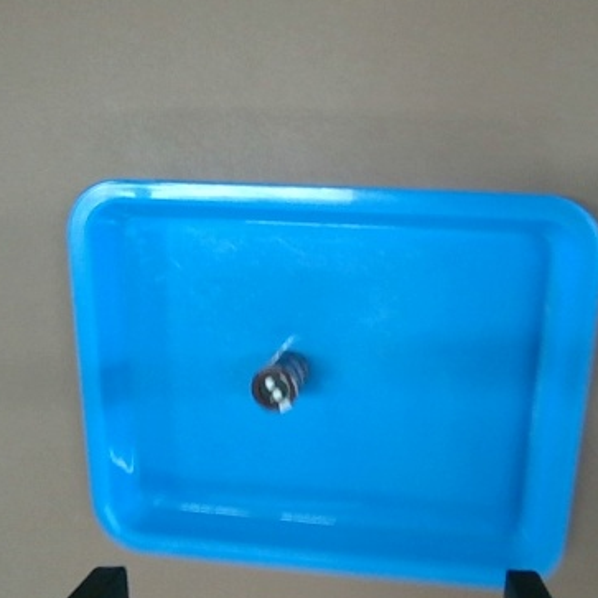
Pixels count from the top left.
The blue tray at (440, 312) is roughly 33.1cm across.
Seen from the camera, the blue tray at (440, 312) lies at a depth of 41.9cm.
